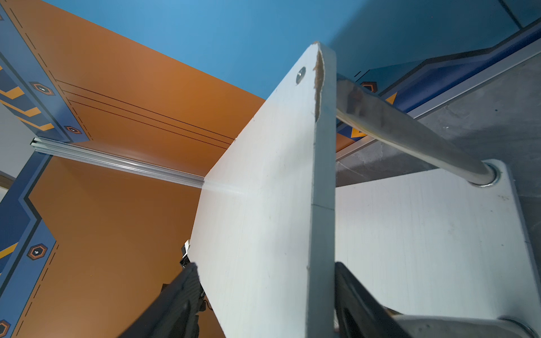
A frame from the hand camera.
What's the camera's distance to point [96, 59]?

approximately 15.7 inches

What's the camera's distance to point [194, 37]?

approximately 13.2 inches

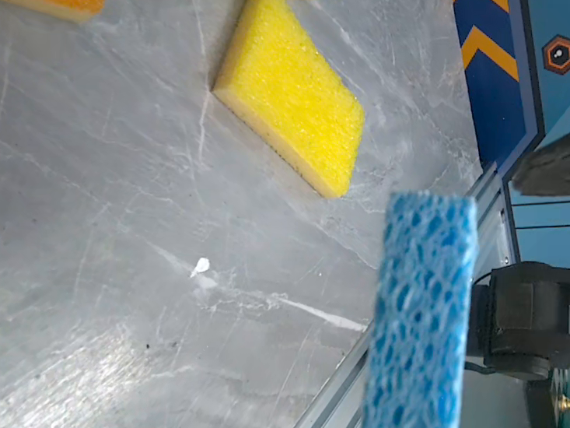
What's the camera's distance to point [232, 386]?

approximately 12.0 inches

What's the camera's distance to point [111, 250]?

approximately 10.1 inches

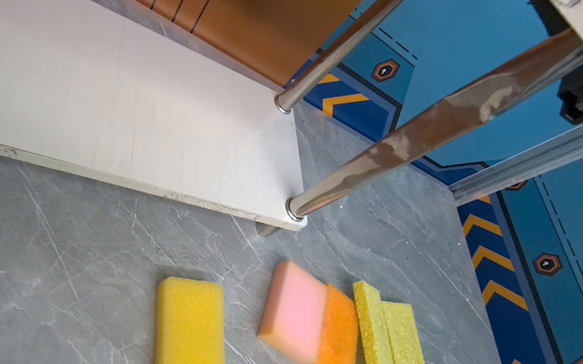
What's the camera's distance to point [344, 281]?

approximately 21.6 inches

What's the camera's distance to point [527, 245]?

approximately 35.1 inches

